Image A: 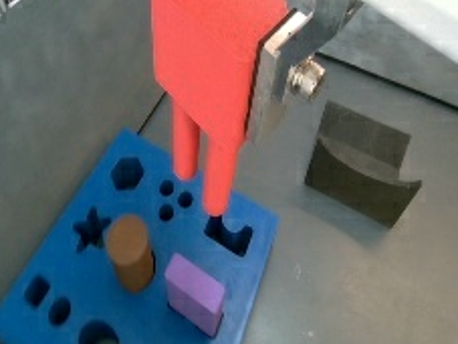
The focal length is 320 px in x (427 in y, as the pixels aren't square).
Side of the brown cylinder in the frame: left.
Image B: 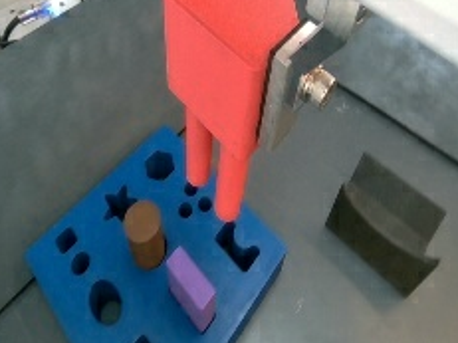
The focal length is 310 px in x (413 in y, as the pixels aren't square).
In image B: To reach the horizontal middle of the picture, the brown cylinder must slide right.
